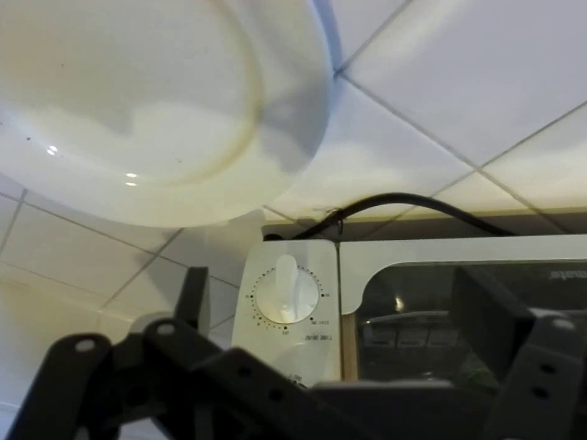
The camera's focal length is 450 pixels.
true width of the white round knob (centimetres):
3.7
